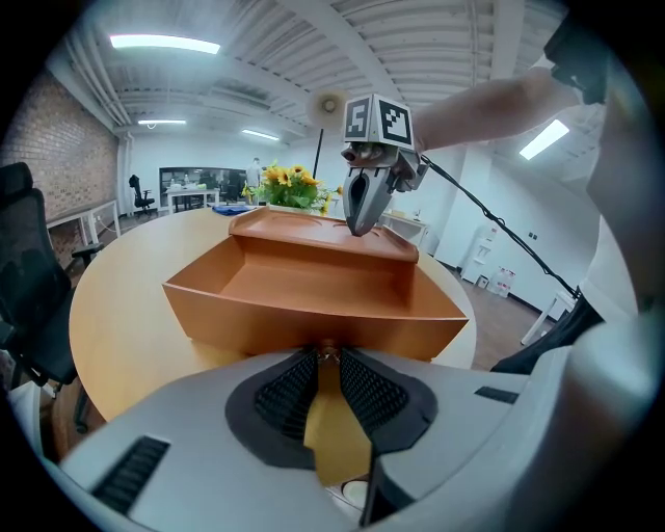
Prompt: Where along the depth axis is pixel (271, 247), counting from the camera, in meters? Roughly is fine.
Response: 0.19m

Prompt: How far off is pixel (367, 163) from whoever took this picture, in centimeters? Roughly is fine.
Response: 19cm

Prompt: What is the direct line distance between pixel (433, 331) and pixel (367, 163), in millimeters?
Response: 211mm

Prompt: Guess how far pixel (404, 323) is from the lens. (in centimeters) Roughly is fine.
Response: 11cm

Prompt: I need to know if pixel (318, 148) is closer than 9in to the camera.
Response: no

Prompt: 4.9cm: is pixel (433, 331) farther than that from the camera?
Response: yes

